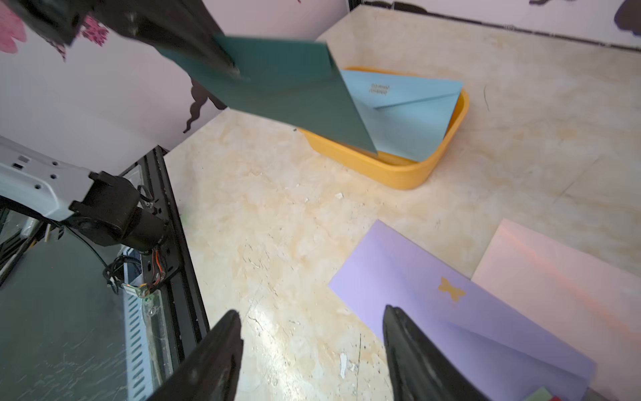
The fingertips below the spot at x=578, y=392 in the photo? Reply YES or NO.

NO

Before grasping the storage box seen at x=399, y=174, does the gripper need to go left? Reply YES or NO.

NO

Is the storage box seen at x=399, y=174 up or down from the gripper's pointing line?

down

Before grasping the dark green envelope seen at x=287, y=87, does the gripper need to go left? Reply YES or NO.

YES

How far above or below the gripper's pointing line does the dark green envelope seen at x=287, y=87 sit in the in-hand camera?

7.8 centimeters up

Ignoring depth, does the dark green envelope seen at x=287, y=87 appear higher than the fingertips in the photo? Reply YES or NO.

YES

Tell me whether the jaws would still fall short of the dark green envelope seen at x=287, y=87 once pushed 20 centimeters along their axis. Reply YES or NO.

NO

